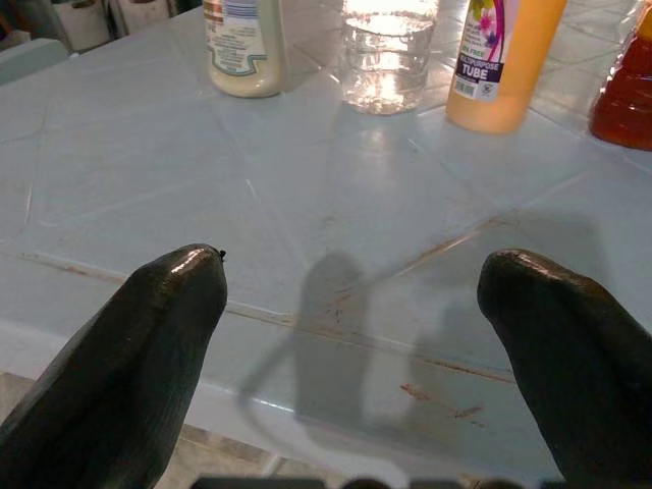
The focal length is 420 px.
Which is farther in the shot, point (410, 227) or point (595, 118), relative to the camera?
point (595, 118)

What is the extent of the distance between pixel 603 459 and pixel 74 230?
0.216 meters

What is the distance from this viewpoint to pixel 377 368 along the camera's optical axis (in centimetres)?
14.7

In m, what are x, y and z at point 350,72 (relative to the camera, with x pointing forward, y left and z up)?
(0.289, -0.014, 0.119)

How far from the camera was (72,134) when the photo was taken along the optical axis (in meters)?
0.270

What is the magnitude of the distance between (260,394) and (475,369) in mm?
76

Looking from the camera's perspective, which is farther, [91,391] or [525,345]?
[525,345]

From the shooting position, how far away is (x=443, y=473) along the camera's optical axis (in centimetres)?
12.8

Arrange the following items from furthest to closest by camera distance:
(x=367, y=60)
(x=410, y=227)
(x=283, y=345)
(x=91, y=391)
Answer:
(x=367, y=60)
(x=410, y=227)
(x=283, y=345)
(x=91, y=391)

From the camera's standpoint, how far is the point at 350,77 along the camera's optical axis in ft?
0.954

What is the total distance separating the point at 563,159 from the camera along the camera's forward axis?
262mm

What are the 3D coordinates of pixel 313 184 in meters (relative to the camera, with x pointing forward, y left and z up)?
(0.232, 0.010, 0.032)

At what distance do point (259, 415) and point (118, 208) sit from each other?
0.134m

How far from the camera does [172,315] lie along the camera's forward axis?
7.2 centimetres

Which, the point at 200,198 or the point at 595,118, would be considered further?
the point at 595,118

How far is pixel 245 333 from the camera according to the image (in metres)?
0.156

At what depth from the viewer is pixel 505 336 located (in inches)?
3.70

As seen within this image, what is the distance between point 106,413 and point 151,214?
0.167 meters

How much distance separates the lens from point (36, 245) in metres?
0.189

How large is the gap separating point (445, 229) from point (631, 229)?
96mm

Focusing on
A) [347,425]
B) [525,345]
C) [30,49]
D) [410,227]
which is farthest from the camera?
[30,49]

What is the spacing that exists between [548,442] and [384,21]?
0.256 m

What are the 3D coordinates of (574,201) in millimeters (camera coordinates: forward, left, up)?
(227, -134, 23)
